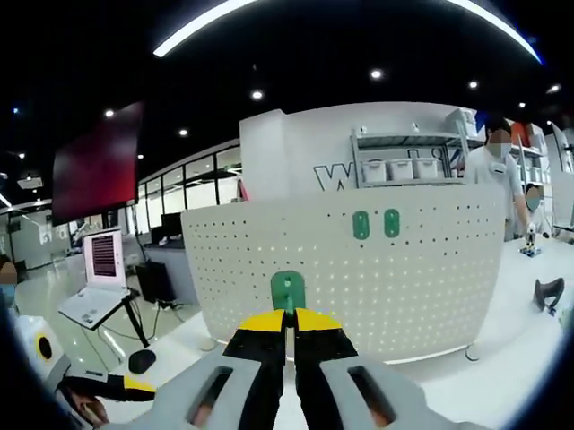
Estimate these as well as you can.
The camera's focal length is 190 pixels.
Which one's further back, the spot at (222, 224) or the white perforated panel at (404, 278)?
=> The spot at (222, 224).
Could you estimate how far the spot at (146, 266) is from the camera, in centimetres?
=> Around 188.4 centimetres.
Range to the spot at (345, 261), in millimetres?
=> Around 299 millimetres.
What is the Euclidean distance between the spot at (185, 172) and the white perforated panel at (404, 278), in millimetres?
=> Around 4923 millimetres.
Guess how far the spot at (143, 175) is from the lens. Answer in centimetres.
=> Around 455.3 centimetres.
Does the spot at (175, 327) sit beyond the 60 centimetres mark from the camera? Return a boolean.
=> True
